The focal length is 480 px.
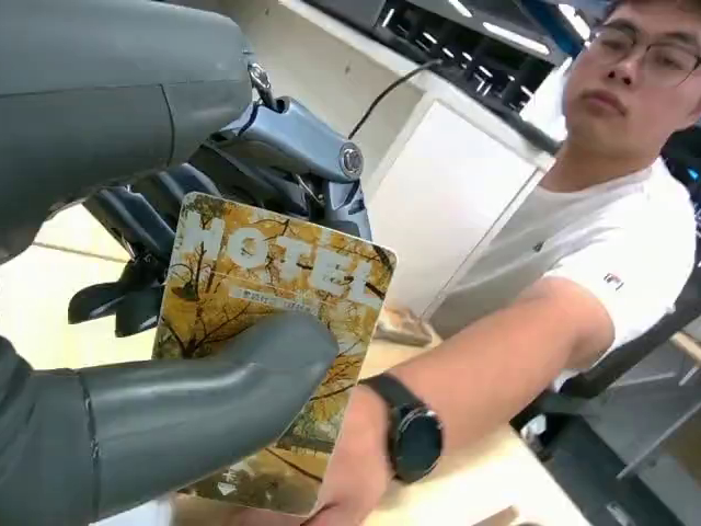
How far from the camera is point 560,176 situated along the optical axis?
2.222ft

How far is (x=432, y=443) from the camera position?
317 millimetres

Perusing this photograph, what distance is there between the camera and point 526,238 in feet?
2.204

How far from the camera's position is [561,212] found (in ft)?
2.133

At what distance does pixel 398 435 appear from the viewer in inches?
12.05

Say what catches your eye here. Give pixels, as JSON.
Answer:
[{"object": "yellow card", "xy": [261, 299]}]
